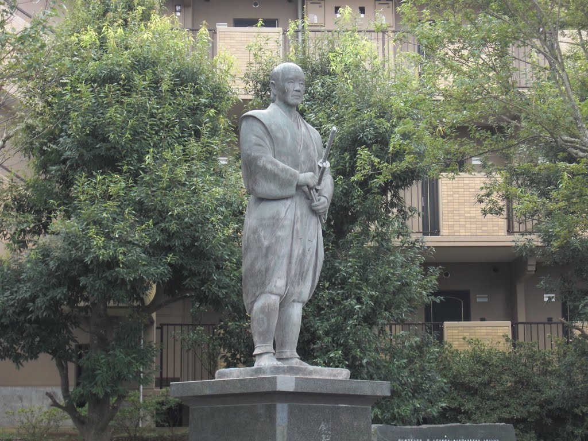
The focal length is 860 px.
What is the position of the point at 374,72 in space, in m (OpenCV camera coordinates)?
(1.42, -2.62, 15.17)

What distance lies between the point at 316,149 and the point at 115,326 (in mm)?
7738

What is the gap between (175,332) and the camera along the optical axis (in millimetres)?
17625

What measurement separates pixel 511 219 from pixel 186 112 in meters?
7.85

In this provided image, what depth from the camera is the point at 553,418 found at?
1667cm

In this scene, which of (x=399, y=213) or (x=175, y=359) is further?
(x=175, y=359)

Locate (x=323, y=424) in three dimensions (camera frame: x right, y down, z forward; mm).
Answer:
(243, 1678, 7074)

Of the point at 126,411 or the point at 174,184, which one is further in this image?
the point at 126,411

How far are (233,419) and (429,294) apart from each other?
38.9 ft

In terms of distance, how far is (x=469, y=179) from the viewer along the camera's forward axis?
19328mm

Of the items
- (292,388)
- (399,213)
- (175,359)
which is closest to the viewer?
(292,388)

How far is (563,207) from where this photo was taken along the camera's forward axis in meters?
13.1

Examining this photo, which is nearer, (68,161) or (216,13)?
(68,161)

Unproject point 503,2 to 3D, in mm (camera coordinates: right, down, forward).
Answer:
(2993, -3108, 12273)

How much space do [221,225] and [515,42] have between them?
17.6 feet

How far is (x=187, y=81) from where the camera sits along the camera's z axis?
14930 mm

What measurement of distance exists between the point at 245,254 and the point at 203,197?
5.66 m

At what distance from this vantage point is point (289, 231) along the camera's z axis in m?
7.58

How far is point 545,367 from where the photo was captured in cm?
1681

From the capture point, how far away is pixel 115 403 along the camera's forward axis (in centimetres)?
1447

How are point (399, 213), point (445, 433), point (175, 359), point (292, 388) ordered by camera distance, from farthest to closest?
point (175, 359), point (399, 213), point (445, 433), point (292, 388)

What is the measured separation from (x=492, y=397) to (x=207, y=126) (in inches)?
293

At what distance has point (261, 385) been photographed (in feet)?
22.4
